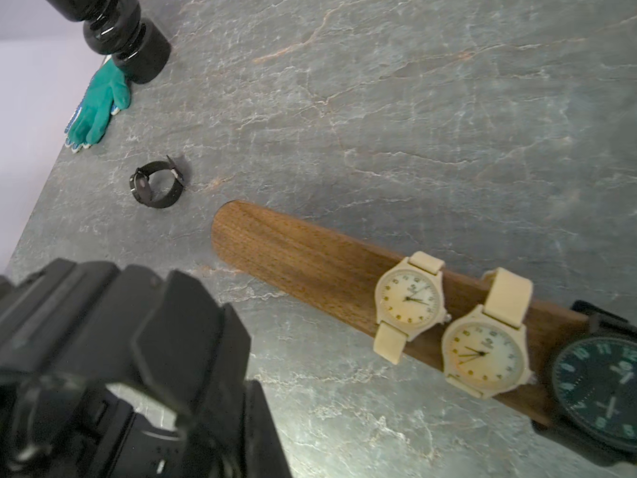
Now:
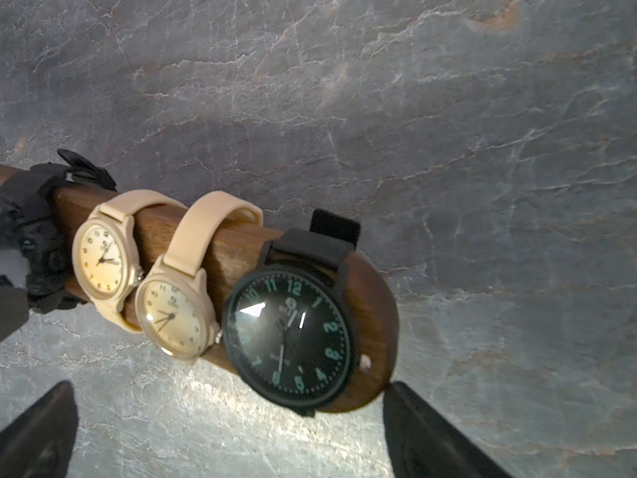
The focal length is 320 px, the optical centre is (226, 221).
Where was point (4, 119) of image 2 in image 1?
[201, 159]
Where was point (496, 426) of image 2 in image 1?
out of view
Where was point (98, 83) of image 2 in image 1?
[305, 151]
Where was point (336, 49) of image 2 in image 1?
[567, 176]
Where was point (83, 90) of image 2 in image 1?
[289, 154]
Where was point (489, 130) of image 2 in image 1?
out of view
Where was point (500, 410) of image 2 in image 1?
out of view
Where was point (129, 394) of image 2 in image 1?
[305, 422]
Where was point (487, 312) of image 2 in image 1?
out of view
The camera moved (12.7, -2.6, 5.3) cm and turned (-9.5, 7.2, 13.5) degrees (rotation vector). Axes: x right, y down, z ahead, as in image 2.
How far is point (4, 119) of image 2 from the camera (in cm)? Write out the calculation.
Match in image 1: (201, 159)
Lens distortion: small, but non-square pixels can throw off triangulation
Estimated depth ~ 33.6 cm
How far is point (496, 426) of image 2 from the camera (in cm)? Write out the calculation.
Match in image 1: out of view, so can't triangulate
Estimated depth ~ 13.7 cm
